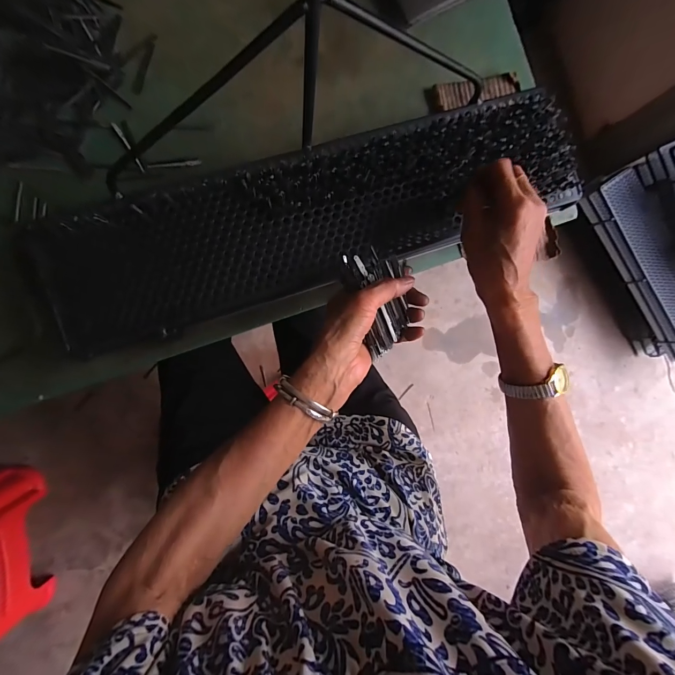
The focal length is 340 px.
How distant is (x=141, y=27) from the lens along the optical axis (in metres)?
0.41

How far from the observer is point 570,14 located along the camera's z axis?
104.4cm

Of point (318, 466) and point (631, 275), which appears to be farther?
point (631, 275)

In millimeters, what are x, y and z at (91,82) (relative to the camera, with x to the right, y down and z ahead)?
(-288, -298, 395)

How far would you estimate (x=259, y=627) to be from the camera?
22.4 cm

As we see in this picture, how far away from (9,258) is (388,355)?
90.4cm

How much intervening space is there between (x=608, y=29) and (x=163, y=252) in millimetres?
1439

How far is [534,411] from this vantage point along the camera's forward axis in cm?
34.4

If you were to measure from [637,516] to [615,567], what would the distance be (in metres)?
1.39

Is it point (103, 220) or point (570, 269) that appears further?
point (570, 269)

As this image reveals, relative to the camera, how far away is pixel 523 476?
365mm

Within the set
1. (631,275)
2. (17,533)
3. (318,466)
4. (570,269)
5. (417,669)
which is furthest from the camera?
(570,269)

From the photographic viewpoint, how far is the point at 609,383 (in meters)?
1.20

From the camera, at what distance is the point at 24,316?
38.8 centimetres

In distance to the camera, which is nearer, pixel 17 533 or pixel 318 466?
pixel 318 466

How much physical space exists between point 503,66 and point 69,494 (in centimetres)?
134.7

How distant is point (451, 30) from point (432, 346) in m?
0.79

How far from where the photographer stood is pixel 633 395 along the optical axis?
1.22 m

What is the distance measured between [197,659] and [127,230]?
358 mm

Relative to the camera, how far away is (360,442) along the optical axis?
0.46 m

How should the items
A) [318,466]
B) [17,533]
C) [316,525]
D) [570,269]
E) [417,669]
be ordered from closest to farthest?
[417,669], [316,525], [318,466], [17,533], [570,269]

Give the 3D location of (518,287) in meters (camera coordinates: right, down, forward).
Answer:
(0.171, -0.047, 0.319)

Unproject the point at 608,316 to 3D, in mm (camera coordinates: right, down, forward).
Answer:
(947, -72, 1181)
